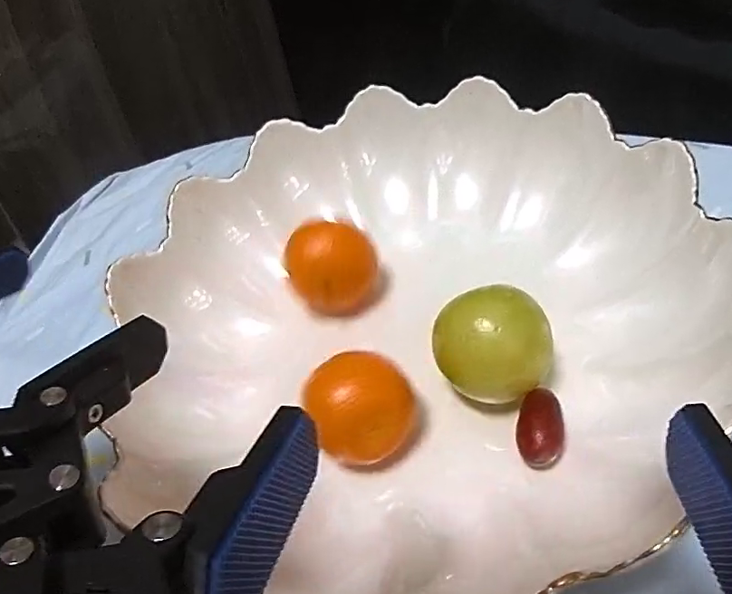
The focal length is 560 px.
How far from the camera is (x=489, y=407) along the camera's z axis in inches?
9.17

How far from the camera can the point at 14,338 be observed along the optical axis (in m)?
0.344

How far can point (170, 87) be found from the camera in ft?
2.063

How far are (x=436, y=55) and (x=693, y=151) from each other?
294 mm

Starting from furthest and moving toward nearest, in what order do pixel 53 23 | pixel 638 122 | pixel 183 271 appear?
pixel 53 23 > pixel 638 122 > pixel 183 271

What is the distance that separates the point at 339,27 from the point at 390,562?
55.8cm

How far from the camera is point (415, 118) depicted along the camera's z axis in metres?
0.310

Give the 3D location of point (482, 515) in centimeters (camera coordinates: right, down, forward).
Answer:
(4.2, 8.5, 20.1)

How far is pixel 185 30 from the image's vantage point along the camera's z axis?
1.986 ft

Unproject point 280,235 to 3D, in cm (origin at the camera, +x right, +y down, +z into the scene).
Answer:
(-4.9, -3.4, 31.4)

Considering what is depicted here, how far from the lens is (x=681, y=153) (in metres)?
0.217

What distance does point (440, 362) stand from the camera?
8.78 inches

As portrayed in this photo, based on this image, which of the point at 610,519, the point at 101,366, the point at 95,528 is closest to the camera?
the point at 95,528

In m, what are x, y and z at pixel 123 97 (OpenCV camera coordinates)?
(-0.297, -0.224, 0.588)

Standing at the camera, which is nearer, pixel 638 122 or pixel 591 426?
pixel 591 426

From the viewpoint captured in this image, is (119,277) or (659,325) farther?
(119,277)

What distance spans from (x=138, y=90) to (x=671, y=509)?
663 millimetres

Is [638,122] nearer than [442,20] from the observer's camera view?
Yes

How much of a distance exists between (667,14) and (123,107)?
57.5 centimetres

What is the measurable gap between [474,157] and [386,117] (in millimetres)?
57

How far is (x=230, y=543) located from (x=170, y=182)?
0.398 m

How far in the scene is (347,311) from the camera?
0.289 meters

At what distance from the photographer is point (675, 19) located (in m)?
0.327
